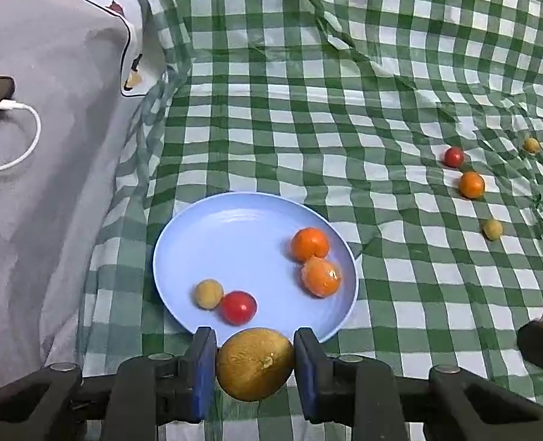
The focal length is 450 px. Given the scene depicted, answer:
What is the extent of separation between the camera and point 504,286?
18.63 inches

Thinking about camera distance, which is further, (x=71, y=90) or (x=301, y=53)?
(x=301, y=53)

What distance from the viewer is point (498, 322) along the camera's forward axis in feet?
1.431

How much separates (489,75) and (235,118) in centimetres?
52.1

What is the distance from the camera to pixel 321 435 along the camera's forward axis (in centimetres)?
33.7

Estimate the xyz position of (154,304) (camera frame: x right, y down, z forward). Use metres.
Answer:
(-0.104, 0.075, 0.385)

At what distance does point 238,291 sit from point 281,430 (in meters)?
0.129

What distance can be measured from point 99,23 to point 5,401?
0.533 m

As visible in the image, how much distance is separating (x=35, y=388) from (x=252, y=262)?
0.366 meters

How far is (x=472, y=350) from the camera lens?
1.339ft

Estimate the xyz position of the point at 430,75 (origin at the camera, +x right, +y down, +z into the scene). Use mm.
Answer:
(287, -262, 739)

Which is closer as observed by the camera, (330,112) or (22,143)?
(22,143)

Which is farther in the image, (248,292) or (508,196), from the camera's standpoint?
(508,196)

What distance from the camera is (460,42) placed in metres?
0.729

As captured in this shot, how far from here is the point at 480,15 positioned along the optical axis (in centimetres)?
69.8

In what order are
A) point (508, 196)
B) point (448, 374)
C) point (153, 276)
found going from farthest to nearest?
point (508, 196) → point (153, 276) → point (448, 374)

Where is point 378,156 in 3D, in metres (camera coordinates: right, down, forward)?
(0.148, -0.088, 0.599)

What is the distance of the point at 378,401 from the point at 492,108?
0.791 metres

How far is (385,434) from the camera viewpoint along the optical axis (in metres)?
0.069

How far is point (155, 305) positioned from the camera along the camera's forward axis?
38.5 centimetres

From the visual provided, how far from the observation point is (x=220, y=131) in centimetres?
59.1

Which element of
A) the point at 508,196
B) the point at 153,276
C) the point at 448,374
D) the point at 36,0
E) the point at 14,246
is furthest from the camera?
the point at 508,196

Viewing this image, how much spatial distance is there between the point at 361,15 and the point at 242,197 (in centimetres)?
42.8
